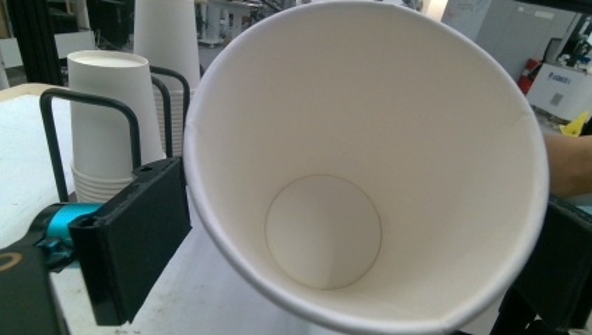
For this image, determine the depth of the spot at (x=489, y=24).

~4.090m

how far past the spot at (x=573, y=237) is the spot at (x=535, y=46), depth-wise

~3.823m

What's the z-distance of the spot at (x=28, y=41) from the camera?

~1.081m

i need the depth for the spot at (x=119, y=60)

~0.236m

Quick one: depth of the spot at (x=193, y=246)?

~0.278m

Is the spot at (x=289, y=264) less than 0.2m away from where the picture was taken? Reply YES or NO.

YES

